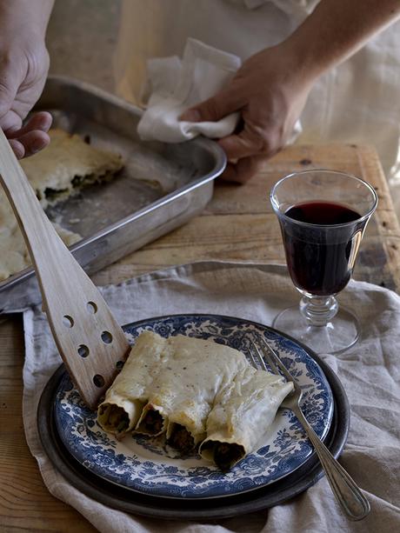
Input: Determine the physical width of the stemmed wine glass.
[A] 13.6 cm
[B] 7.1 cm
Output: B
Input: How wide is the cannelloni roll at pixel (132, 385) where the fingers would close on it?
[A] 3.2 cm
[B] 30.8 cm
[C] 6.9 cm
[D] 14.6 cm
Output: A
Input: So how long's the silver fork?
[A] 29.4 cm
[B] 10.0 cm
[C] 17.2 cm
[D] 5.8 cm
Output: C
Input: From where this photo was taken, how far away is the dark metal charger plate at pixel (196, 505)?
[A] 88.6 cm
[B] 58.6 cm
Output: A
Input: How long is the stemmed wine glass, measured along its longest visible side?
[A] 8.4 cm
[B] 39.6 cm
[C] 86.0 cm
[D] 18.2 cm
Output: D
